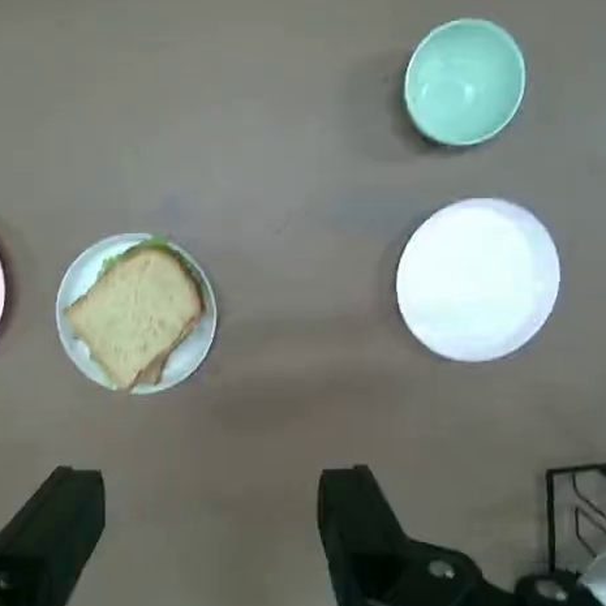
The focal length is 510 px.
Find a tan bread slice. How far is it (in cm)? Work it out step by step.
Pixel: (140, 312)
Edge pixels: (94, 359), (190, 273)
Size in pixels = √((190 − 94)² + (359 − 273)²) = 129 px
Actual size ≈ 14.0 cm
Depth = focal length × actual size ÷ size in pixels = 510 × 14.0 ÷ 129 = 55.3 cm
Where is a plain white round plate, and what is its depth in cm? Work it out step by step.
Pixel: (478, 279)
Edge pixels: (478, 198), (478, 360)
Size in pixels = 360 − 198 = 162 px
Actual size ≈ 18.6 cm
Depth = focal length × actual size ÷ size in pixels = 510 × 18.6 ÷ 162 = 58.6 cm
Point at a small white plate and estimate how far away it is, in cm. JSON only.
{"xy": [185, 359], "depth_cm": 59.9}
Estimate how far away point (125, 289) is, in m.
0.53
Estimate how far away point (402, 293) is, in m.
0.58
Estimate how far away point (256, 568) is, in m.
0.65
